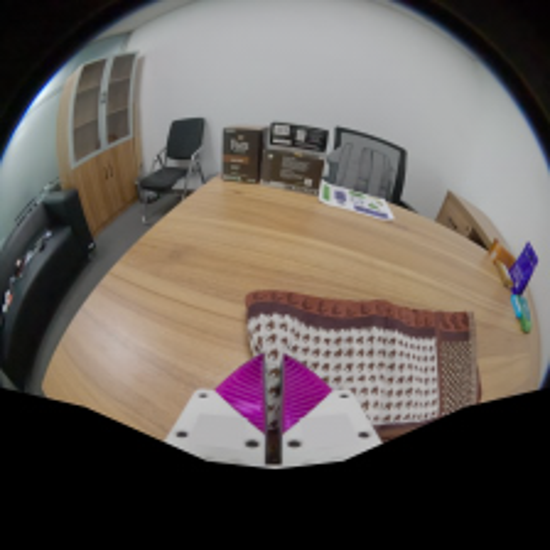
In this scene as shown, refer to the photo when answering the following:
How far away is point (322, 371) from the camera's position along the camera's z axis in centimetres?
18.8

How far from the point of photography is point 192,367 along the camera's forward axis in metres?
0.197

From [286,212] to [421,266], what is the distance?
295 millimetres

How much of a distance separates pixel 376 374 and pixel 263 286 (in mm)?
178

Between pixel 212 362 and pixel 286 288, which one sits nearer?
pixel 212 362

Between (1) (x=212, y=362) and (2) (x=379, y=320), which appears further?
(2) (x=379, y=320)

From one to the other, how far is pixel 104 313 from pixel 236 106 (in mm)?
1694

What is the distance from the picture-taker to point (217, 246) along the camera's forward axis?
33.0 cm

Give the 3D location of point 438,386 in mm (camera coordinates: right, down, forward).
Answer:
(193, 133, 168)

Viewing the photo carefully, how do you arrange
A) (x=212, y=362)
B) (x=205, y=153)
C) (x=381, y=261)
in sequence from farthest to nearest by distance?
1. (x=205, y=153)
2. (x=381, y=261)
3. (x=212, y=362)

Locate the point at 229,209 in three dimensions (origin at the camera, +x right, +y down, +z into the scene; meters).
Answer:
(-0.092, -0.129, 0.411)

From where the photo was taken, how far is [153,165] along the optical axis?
151.7cm

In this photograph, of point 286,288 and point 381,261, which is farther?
point 381,261

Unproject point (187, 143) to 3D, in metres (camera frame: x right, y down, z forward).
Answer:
(-0.727, -1.084, 1.432)

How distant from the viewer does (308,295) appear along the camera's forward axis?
253 millimetres

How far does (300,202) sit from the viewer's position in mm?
457

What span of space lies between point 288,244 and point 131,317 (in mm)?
261

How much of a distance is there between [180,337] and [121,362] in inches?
3.28

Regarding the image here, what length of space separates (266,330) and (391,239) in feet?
1.113

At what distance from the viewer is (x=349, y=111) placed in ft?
3.665

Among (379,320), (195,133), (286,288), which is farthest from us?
(195,133)

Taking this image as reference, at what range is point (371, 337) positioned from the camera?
222 mm

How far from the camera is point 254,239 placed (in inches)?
13.81
